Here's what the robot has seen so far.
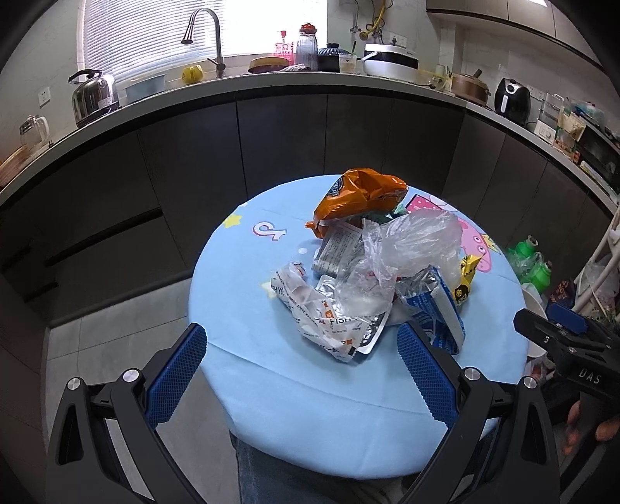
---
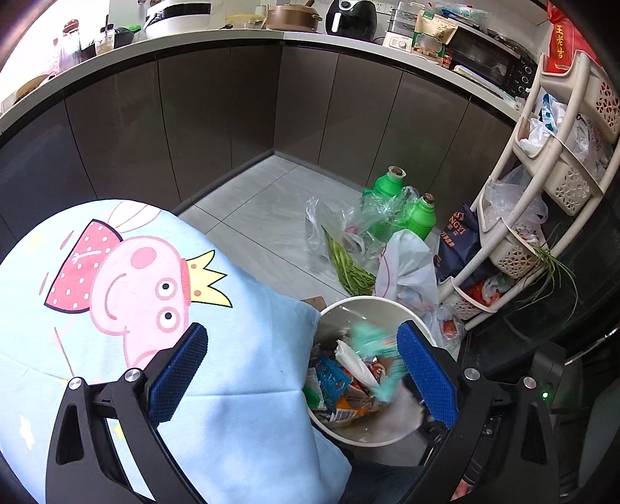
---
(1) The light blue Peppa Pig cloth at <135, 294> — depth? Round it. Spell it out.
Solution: seventeen centimetres
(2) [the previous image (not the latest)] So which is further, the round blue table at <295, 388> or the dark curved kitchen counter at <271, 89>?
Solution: the dark curved kitchen counter
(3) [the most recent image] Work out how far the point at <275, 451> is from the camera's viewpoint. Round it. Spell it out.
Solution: twelve centimetres
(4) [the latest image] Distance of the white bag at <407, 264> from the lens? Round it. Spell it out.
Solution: seventy-four centimetres
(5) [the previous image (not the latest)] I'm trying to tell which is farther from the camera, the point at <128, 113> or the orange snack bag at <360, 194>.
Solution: the point at <128, 113>
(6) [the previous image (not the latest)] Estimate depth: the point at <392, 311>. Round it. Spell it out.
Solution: twenty-six centimetres
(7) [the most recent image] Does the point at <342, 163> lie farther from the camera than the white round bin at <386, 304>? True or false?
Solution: true
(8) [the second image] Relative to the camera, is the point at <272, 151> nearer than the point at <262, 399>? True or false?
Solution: false
